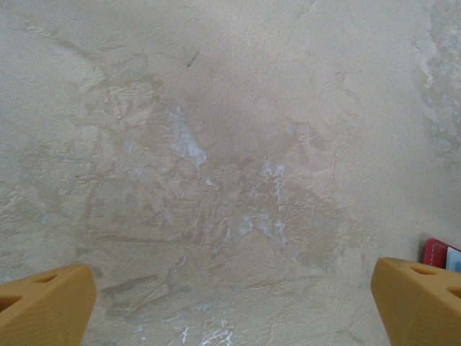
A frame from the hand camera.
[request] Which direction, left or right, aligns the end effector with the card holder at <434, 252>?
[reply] Confirmed: right.
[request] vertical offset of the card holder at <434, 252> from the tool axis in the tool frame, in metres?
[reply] Shift 0.057 m down.
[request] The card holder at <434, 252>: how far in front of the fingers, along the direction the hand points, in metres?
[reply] The card holder at <434, 252> is 0.073 m ahead.
